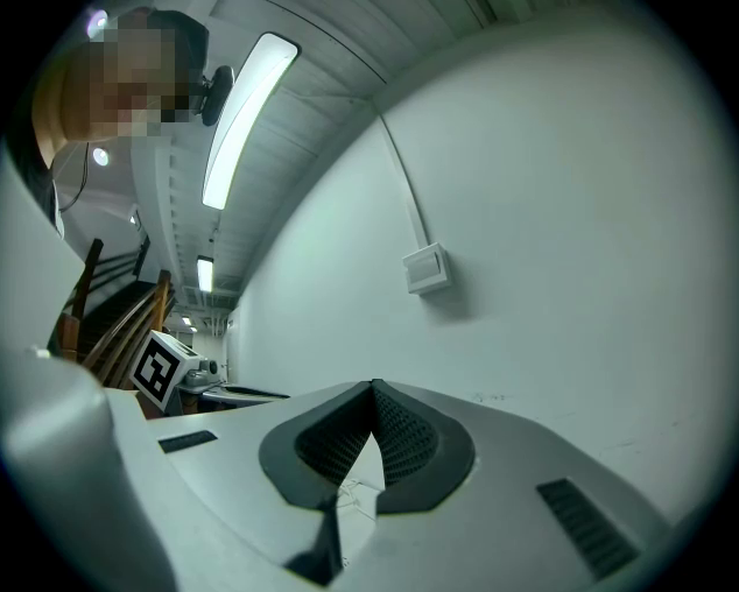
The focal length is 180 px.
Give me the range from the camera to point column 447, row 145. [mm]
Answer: 365 millimeters, roughly.
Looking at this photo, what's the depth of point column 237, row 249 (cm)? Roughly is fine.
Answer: Approximately 203 centimeters.
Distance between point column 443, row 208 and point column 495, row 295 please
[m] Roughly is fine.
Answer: Best guess: 0.23 meters.
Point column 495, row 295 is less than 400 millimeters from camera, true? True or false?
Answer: True.
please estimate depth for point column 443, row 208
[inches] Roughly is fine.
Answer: Depth: 14 inches.
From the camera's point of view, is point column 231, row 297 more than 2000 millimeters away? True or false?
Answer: True.
